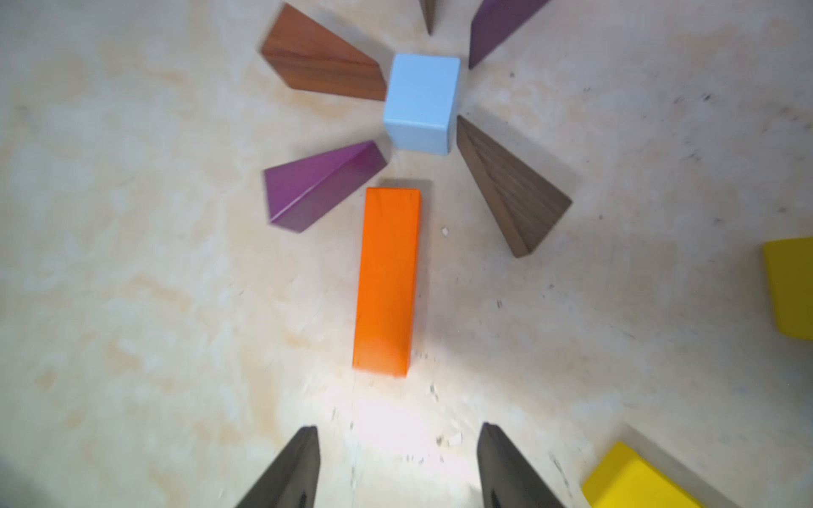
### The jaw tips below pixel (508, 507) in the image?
No.

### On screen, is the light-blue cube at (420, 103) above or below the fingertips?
Above.

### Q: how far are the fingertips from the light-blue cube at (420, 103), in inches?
~4.8 inches.

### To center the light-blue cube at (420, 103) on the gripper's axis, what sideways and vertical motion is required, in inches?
0.3 inches right, then 3.7 inches up.

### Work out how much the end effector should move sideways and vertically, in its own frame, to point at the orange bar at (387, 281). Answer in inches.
0.3 inches left, then 0.9 inches up.

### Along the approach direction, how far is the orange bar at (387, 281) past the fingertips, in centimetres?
~5.7 centimetres.

